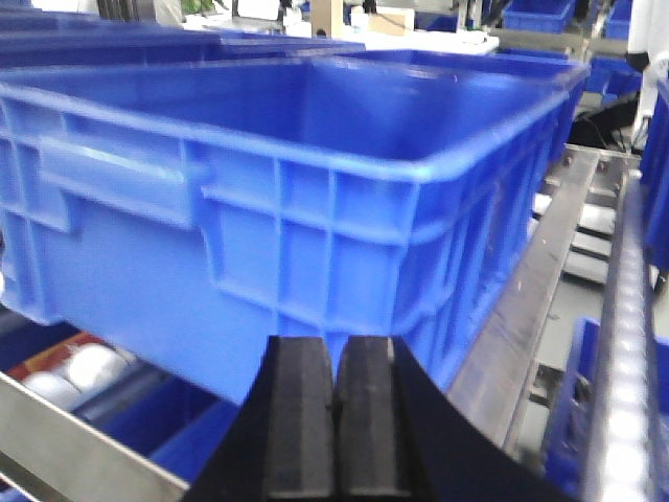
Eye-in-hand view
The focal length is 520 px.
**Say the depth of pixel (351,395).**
9.3 centimetres

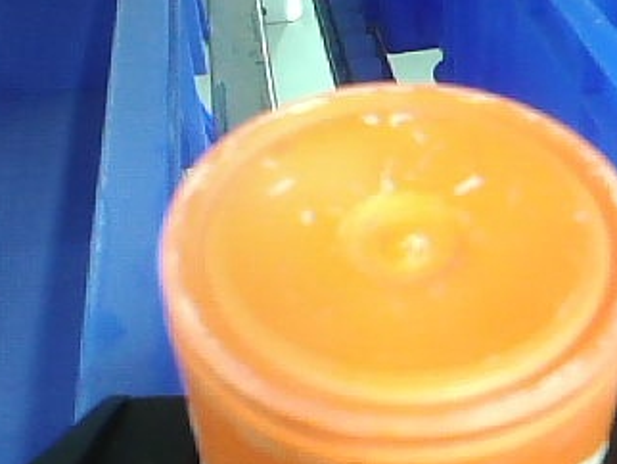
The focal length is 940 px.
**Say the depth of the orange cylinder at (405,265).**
8.6 centimetres

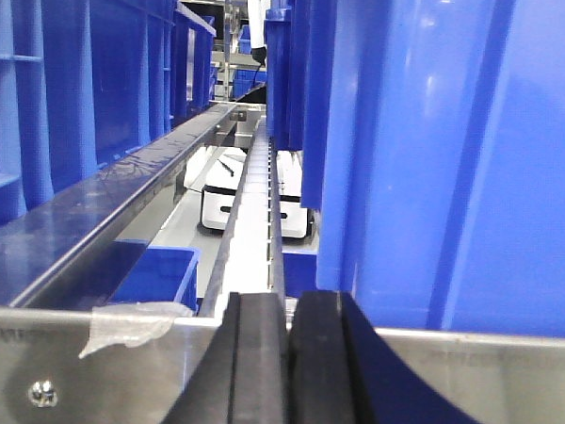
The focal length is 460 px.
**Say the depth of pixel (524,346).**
18.7 centimetres

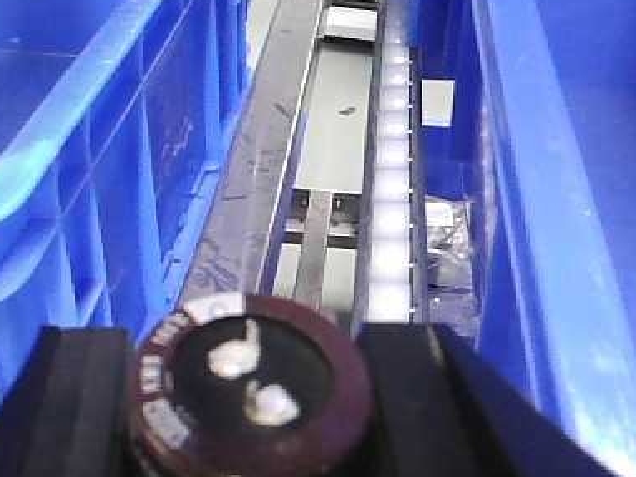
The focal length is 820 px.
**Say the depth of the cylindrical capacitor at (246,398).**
9.6 centimetres

